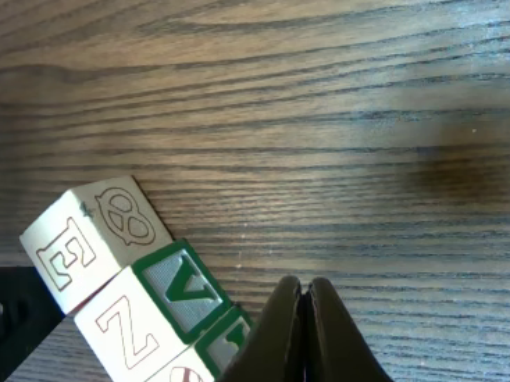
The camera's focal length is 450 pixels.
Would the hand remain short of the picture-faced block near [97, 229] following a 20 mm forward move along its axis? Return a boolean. True
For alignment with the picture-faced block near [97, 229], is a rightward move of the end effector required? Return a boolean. False
